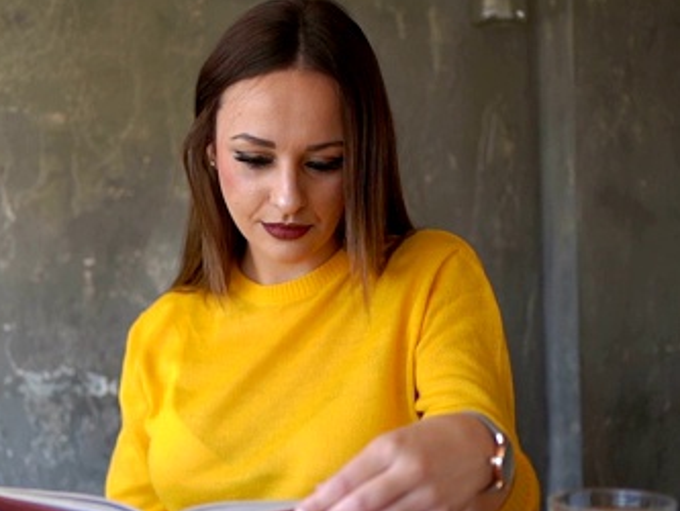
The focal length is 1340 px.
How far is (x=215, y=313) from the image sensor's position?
1.87 metres

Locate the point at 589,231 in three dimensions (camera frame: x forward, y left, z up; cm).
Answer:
(300, -54, 5)

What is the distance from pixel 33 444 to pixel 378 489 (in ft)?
5.58

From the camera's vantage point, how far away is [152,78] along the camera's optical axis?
2.78m

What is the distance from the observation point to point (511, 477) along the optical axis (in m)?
1.36

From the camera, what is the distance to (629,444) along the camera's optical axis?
3.04 m

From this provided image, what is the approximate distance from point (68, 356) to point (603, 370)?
1170mm

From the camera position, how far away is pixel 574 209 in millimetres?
2999

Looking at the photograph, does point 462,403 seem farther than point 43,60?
No

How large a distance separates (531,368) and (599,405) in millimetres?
168

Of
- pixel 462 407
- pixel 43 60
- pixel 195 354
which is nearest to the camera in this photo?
pixel 462 407

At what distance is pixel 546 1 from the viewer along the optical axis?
3039 millimetres

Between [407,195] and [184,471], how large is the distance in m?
1.37

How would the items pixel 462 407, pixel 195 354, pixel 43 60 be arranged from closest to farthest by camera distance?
pixel 462 407, pixel 195 354, pixel 43 60

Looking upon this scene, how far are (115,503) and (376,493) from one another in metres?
0.30

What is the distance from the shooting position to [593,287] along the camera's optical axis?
9.84 feet

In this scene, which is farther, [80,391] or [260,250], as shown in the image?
[80,391]

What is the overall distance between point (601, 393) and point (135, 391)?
1459mm

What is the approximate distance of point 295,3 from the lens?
71.1 inches

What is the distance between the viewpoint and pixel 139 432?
5.99 feet

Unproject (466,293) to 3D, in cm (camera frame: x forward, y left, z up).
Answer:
(171, -16, -5)

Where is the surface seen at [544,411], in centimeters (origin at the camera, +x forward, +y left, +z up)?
(308, -46, -35)

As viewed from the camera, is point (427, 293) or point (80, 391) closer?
point (427, 293)
